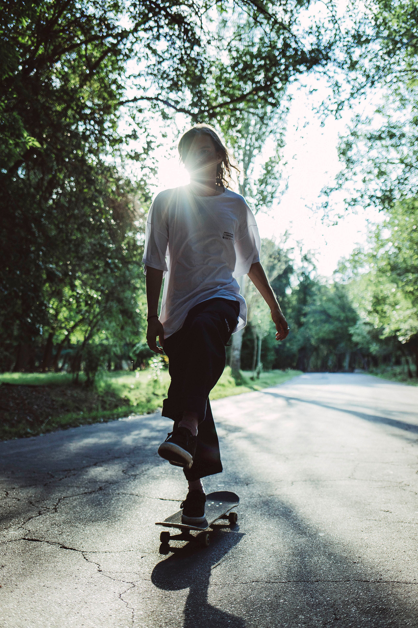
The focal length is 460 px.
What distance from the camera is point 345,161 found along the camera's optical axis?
15879 millimetres

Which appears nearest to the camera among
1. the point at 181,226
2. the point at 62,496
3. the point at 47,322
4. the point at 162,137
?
the point at 181,226

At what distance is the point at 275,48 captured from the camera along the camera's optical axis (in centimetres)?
815

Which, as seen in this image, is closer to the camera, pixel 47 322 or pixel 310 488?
pixel 310 488

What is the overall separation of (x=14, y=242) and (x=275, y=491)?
593 cm

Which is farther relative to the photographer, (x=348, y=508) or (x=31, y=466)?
(x=31, y=466)

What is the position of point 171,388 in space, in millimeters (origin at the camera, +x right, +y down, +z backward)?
(-213, 418, -2595)

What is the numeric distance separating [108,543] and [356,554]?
4.33 ft

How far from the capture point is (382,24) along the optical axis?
39.0ft

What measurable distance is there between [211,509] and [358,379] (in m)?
36.1

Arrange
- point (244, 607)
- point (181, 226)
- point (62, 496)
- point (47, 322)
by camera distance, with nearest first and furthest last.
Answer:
point (244, 607)
point (181, 226)
point (62, 496)
point (47, 322)

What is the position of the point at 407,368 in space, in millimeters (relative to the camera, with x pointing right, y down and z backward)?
(20403, 5572, -47292)

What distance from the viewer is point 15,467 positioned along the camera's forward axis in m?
4.29

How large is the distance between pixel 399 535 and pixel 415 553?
261mm

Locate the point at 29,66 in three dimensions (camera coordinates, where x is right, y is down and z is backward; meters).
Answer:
(-3.03, -4.17, -7.85)

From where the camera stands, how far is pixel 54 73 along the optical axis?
8450 millimetres

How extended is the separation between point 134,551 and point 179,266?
159 cm

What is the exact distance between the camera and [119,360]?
888 inches

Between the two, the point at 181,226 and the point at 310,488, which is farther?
the point at 310,488

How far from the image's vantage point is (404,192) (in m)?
16.2

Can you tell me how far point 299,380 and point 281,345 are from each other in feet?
66.9

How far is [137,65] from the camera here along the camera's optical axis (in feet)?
29.5

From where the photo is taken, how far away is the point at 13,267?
7472 mm
